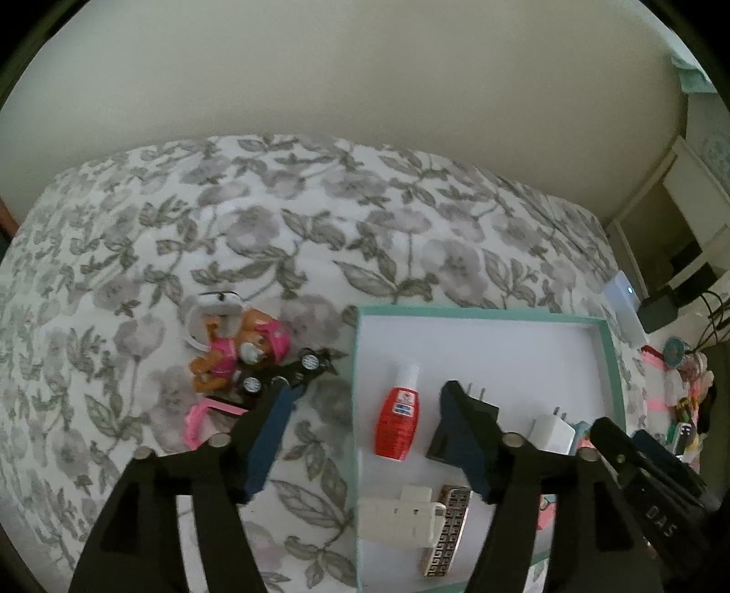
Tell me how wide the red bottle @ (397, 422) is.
2.8 centimetres.

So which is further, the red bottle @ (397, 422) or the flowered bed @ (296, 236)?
The flowered bed.

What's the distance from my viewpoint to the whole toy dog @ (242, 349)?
17.7 centimetres.

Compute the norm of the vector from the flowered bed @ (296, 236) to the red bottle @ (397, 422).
18.6 centimetres.

